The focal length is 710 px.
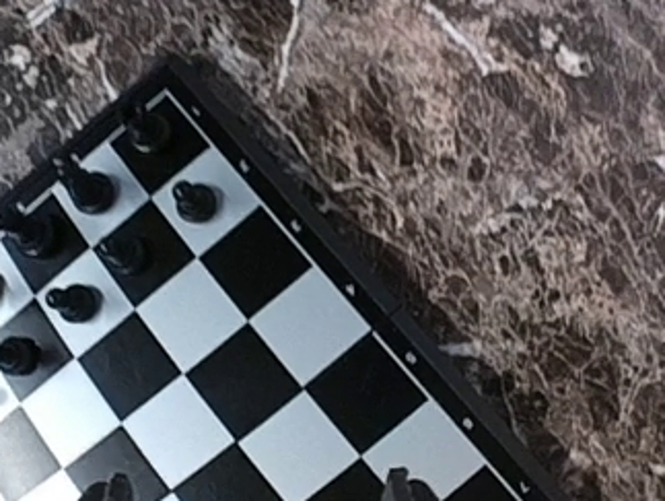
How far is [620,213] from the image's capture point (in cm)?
27.0

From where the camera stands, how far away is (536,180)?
27.6 centimetres

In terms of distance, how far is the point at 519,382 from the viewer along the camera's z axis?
26.3 centimetres

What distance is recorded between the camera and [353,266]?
258 millimetres

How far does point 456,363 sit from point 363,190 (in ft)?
0.25

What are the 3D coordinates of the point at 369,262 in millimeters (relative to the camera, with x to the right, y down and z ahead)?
(14, 5, 277)

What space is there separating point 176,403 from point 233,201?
0.262 ft

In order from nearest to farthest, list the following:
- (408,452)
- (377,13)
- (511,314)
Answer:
(408,452) < (511,314) < (377,13)

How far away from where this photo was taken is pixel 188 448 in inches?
9.95

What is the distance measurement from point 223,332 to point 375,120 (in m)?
0.10

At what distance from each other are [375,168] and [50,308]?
5.43 inches

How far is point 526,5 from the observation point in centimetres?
28.9

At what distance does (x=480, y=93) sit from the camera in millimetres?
284

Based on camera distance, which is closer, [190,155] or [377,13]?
[190,155]

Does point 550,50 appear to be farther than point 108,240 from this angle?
Yes

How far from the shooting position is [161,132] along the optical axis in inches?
10.67

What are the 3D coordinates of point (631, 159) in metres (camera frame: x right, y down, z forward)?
(0.124, -0.034, 0.273)

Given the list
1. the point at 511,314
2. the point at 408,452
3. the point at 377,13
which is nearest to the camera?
the point at 408,452

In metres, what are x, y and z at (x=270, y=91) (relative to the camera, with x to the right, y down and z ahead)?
(-0.026, -0.067, 0.293)

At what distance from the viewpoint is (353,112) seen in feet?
0.94

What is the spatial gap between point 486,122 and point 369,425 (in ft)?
0.42

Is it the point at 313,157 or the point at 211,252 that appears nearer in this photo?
the point at 211,252

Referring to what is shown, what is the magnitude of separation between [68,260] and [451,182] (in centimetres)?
15.6
